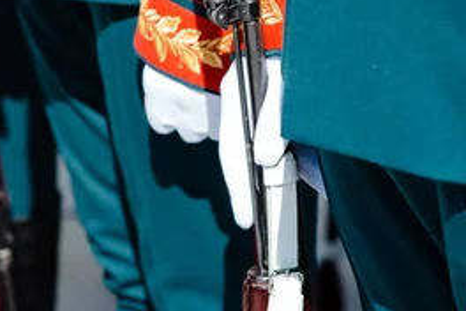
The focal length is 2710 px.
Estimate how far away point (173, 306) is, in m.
2.47
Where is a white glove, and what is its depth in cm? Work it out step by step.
Position in the image: (262, 142)
Endpoints: (251, 225), (267, 60)
Size in the image = √((267 - 251)² + (225 - 60)²) = 166 px
Physical size ≈ 12.7 cm
Distance from the camera = focal length · physical size / size in the image = 2710 · 12.7 / 166 = 207.3 cm
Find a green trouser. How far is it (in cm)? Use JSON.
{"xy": [145, 204], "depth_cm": 245.0}
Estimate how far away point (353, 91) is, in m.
1.85
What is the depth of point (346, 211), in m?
1.95
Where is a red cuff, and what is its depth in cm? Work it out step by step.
Position in the image: (198, 34)
Endpoints: (136, 48), (283, 16)
Size in the image = √((283 - 136)² + (48 - 16)²) = 150 px
Physical size ≈ 12.0 cm
Distance from the camera = focal length · physical size / size in the image = 2710 · 12.0 / 150 = 216.8 cm
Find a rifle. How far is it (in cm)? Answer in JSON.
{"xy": [276, 189], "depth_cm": 202.6}
